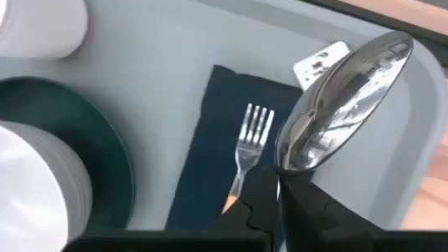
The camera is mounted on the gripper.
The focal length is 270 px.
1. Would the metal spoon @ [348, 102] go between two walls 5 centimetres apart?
Yes
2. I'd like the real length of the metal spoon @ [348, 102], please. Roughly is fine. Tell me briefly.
Looks like 7 centimetres.
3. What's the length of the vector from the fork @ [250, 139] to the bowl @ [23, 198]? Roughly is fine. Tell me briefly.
~25 centimetres
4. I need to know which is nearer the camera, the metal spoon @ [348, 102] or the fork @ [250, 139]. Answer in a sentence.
It looks like the metal spoon is nearer.
